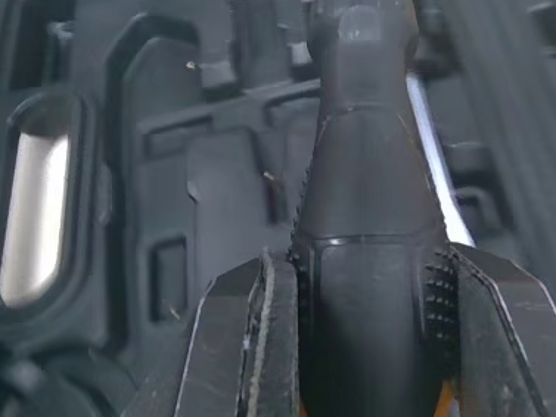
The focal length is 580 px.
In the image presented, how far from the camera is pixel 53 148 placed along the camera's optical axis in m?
0.241

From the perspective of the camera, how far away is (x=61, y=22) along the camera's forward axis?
27.0 cm

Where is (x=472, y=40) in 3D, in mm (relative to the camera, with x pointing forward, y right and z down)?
(188, 64, -56)

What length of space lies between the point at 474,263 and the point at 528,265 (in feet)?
0.277

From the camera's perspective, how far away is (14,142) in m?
0.225

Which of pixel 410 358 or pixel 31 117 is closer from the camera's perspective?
pixel 410 358

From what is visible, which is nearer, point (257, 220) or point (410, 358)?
point (410, 358)

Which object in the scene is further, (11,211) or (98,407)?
(11,211)

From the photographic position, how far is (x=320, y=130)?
3.74 inches

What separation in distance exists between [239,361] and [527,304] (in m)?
0.033

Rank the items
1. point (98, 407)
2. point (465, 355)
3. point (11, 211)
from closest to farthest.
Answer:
point (465, 355) → point (98, 407) → point (11, 211)

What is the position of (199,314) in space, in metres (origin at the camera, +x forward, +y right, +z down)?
(0.069, -0.009, 0.012)

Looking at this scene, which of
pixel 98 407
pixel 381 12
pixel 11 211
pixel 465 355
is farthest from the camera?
pixel 11 211

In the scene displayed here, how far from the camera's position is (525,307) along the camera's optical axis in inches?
2.56

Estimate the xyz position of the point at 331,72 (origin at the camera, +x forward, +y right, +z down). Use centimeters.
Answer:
(9.7, 0.9, -2.3)

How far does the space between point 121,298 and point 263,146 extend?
2.70 inches

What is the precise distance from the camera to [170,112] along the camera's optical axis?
22.8cm

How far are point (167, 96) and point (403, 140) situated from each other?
161 millimetres

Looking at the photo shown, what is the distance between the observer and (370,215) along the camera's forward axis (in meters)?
0.082

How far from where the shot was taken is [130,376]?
0.591 feet

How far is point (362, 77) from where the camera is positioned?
94 millimetres

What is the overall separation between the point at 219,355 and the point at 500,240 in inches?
4.72
